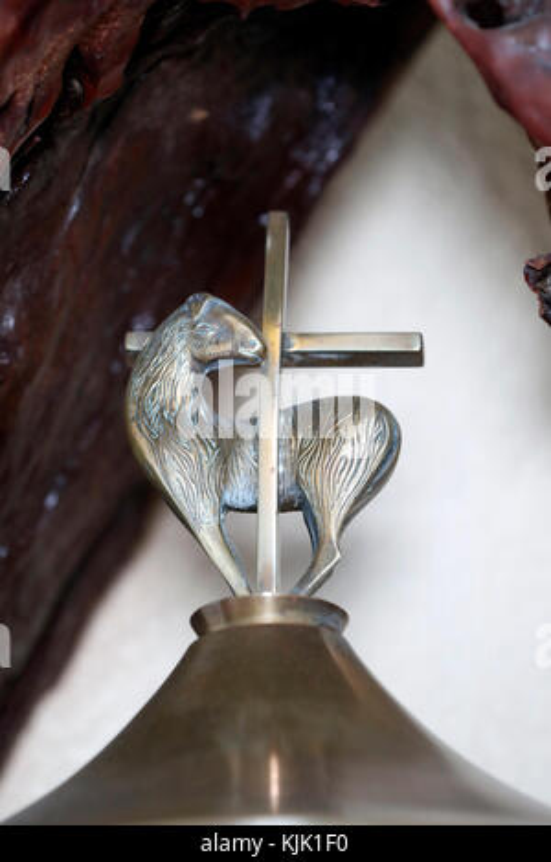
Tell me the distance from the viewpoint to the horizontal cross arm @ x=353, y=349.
19.3 in
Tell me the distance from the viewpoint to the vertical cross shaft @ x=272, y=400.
19.1 in
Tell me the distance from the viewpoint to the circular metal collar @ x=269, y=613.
18.0 in
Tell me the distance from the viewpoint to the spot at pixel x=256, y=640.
17.8 in
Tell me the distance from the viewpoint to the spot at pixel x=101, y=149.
20.2 in
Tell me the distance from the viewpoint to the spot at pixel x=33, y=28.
18.1 in
